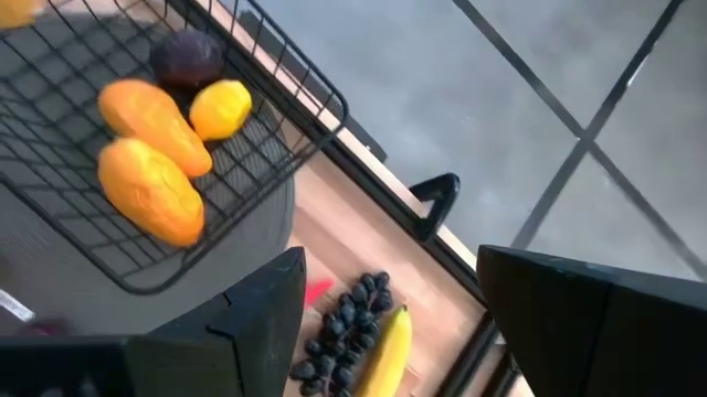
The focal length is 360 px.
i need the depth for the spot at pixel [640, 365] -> 0.053 meters.
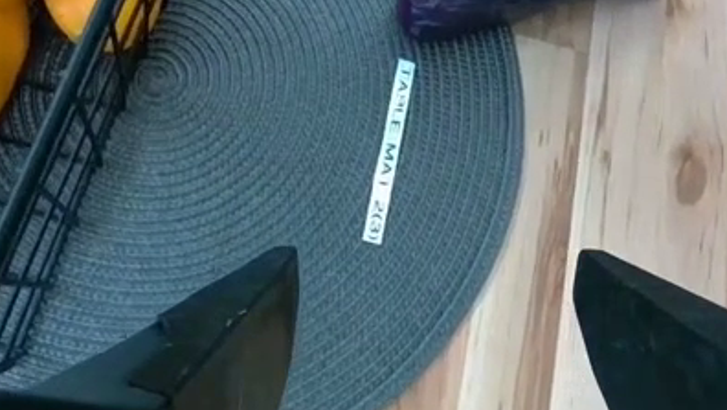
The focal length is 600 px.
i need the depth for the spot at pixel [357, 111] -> 0.298 meters.
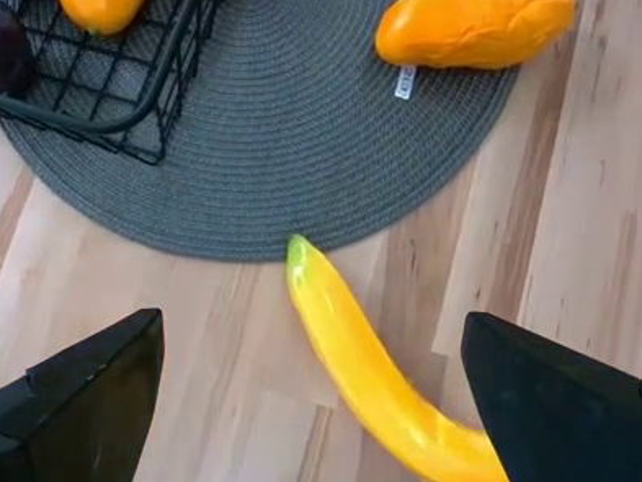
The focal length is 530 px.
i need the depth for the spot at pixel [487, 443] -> 0.276 meters.
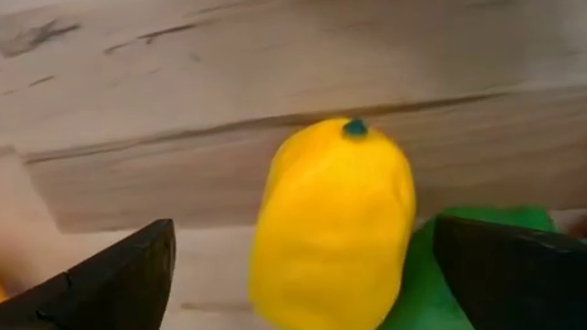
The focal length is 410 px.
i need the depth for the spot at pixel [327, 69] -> 0.120 meters.
